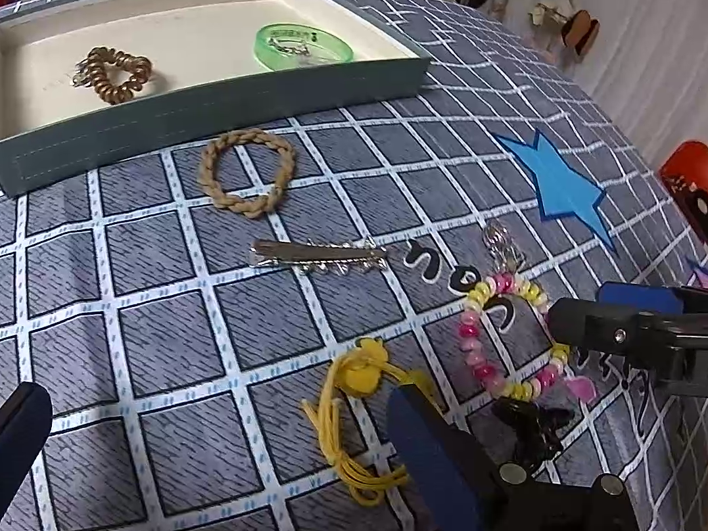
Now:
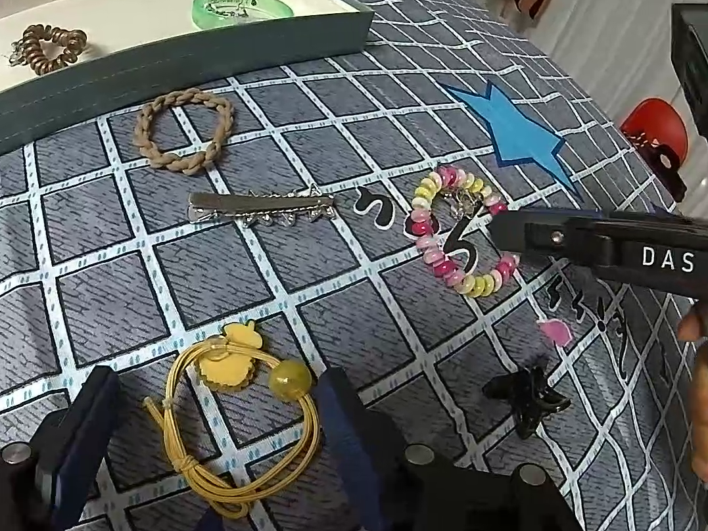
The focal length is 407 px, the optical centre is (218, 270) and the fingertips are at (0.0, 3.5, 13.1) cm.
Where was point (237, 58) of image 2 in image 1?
[299, 100]
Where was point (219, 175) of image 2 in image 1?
[279, 220]
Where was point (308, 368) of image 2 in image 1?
[351, 413]
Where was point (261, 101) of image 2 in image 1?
[321, 145]
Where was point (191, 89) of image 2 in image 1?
[254, 127]
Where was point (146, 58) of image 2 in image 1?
[213, 95]
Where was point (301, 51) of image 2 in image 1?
[359, 94]
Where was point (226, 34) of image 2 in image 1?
[290, 76]
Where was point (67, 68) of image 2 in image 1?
[135, 101]
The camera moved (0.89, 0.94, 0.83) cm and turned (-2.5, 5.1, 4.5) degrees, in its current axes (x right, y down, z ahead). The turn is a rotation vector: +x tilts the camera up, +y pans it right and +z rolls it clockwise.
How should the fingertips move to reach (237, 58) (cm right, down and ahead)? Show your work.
In image 1: (299, 100)
Lens distortion: too large to triangulate
Depth ≈ 21.0 cm
Right of the camera ≈ 1.1 cm
Down from the camera ≈ -12.1 cm
Offset = (right, down, depth) − fingertips = (1.1, -12.1, 21.0) − (0.0, 3.5, 13.1) = (1.1, -15.6, 7.9) cm
Would closing now pinch that exact spot? no
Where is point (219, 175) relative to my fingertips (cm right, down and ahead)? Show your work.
In image 1: (279, 220)
Lens distortion: too large to triangulate
Depth ≈ 17.6 cm
Right of the camera = (x − centre x) × depth / focal length = (219 − 218) × 17.6 / 407 = 0.0 cm
Down from the camera = (y − centre y) × depth / focal length = (175 − 270) × 17.6 / 407 = -4.1 cm
Offset = (right, down, depth) − fingertips = (0.0, -4.1, 17.6) − (0.0, 3.5, 13.1) = (0.0, -7.6, 4.5) cm
Would closing now pinch that exact spot? no
